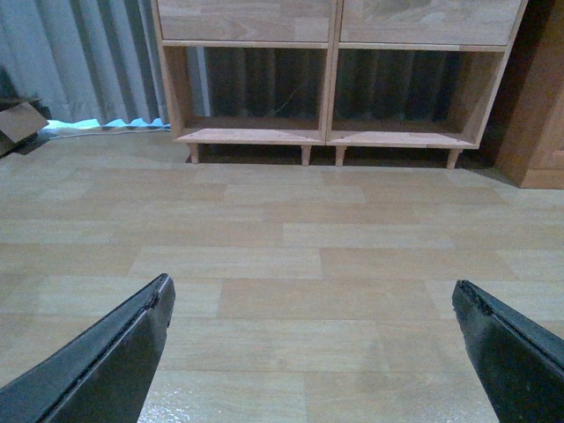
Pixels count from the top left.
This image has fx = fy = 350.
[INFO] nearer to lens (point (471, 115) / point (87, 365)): point (87, 365)
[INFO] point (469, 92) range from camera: 1.409 metres
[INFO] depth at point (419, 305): 0.785 metres
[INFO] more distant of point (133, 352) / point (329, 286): point (329, 286)
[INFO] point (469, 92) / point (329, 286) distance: 1.093 metres
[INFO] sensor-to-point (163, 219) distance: 1.050 metres
